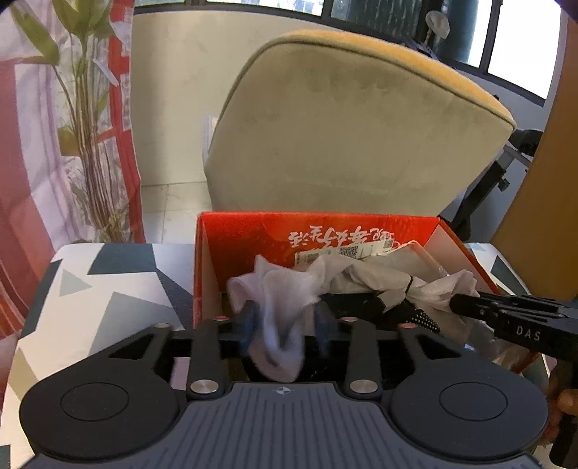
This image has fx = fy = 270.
Q1. So how far away from us is the point at 56,250 in this picture in centimeters?
A1. 33.5 cm.

Q2. So how far away from us is the point at 333,80 in this picture in centimeters?
A2. 21.6 cm.

Q3. So how far away from us is the point at 189,104 in this picture in centimeters?
A3. 125.7 cm.

